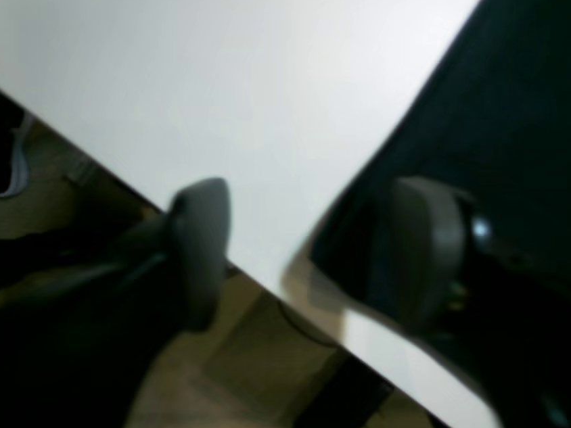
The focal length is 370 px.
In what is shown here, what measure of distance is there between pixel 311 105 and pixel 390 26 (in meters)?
0.05

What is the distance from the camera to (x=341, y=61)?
6.34 inches

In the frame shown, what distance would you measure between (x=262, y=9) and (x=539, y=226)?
0.15 metres

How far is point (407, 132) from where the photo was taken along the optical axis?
157 mm

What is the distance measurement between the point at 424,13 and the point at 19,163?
90.9cm

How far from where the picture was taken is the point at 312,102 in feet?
0.54

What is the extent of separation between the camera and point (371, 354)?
6.41 inches

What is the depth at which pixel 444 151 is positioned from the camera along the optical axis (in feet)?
0.52

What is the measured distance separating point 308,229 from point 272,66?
0.242 ft

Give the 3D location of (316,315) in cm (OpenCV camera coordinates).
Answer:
(1.4, 4.6, 16.5)

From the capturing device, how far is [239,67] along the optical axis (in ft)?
0.55

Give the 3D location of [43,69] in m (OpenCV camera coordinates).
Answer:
(-0.108, -0.065, 0.175)

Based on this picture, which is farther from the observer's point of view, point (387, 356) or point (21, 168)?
point (21, 168)

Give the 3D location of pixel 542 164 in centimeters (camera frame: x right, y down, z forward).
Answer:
(11.4, -2.2, 15.4)

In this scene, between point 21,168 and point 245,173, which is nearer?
point 245,173

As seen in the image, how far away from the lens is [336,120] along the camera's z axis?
162mm

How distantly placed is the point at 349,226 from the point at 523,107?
9.2 cm

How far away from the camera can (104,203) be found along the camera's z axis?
86.8cm

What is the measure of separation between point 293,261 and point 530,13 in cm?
14.9

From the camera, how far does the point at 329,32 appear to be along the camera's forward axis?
0.529 ft

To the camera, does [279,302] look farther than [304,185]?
Yes
